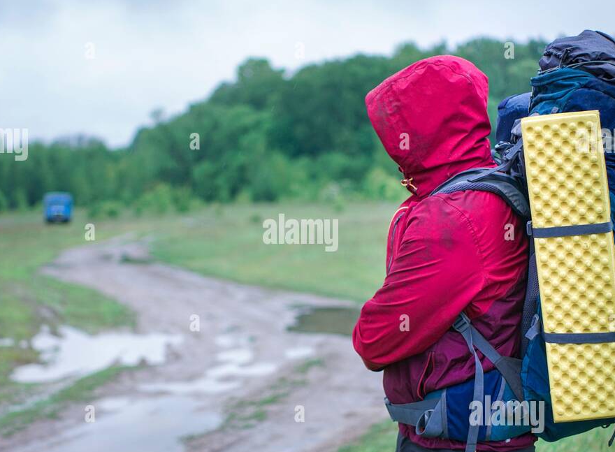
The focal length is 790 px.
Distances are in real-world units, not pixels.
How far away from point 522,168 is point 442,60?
1.51 feet

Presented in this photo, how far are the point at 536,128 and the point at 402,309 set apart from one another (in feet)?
2.41

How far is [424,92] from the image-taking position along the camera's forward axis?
2720mm

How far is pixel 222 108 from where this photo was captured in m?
39.7

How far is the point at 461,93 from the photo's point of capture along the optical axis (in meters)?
2.70

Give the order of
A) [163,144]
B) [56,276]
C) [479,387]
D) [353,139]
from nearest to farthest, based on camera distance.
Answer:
[479,387] → [56,276] → [353,139] → [163,144]

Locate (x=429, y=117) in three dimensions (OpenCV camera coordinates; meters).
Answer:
(0.42, -0.37, 2.73)

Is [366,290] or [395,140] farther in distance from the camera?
[366,290]

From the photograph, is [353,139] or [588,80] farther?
[353,139]

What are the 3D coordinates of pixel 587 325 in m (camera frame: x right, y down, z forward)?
(0.92, 0.33, 2.58)

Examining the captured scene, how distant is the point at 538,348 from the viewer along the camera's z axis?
8.58 feet

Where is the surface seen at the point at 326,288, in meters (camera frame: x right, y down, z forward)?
(0.40, 1.31, 16.46)

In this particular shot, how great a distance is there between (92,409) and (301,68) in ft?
68.5

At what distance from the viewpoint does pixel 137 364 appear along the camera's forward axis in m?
10.4

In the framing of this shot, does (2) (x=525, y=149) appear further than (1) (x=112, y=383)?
No

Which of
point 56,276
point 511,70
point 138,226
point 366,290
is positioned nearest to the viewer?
point 511,70

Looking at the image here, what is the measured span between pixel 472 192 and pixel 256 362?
816cm

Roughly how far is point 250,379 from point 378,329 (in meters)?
7.10

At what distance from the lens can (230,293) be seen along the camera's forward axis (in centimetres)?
1651

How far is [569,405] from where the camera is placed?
2577mm

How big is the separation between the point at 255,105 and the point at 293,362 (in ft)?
84.8

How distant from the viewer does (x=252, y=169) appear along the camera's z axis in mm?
35936

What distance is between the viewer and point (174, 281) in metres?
18.4
